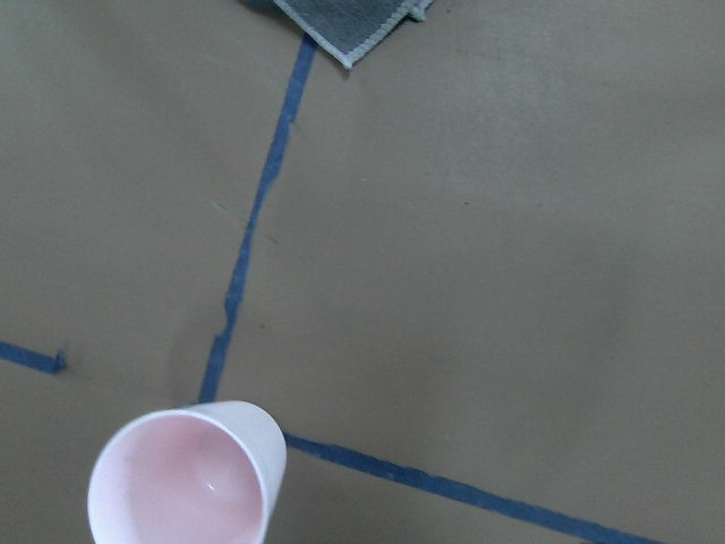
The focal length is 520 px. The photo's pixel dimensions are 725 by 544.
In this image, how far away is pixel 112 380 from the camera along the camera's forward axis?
0.311 meters

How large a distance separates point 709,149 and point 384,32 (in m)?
0.199

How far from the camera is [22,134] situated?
0.331m

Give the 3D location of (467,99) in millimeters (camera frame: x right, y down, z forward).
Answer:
(61, -101, 310)

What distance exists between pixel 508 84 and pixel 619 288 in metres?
0.134

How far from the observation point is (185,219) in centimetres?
31.7

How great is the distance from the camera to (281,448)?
0.282 m

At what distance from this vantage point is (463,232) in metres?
0.303

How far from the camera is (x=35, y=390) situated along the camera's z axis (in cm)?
31.5

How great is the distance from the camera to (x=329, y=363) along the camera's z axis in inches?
11.90

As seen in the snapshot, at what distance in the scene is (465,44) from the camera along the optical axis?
1.029 ft

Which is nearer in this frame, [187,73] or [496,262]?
[496,262]

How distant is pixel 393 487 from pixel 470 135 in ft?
0.678

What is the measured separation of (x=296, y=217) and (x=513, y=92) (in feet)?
0.485

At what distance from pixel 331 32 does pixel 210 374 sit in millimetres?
217

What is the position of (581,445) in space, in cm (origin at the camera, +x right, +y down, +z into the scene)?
(11.9, 9.6, 28.7)

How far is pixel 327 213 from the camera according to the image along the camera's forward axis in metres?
0.310

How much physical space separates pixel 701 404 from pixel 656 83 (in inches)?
7.19

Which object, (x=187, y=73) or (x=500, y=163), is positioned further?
(x=187, y=73)

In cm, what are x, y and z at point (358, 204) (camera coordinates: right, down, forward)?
(-0.3, -3.9, 31.0)

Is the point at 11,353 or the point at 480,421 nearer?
the point at 480,421
